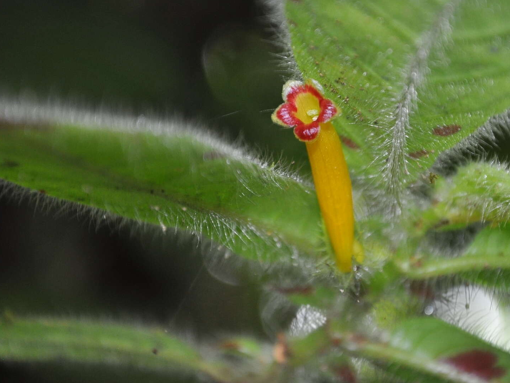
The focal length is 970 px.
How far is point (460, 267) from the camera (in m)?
0.14
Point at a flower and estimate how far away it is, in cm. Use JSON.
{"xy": [304, 109], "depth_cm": 12.4}
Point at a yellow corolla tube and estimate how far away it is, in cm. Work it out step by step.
Location: (322, 162)
Opposite edges: (299, 82), (350, 270)
Apparent span = sqrt((350 - 299)**2 + (270 - 82)**2) = 195 px
Actual span ~ 2.5 cm
Depth = focal length * actual span / apparent span = 970 * 2.5 / 195 = 12.4 cm
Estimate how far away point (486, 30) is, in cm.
11.7
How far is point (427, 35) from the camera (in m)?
0.12
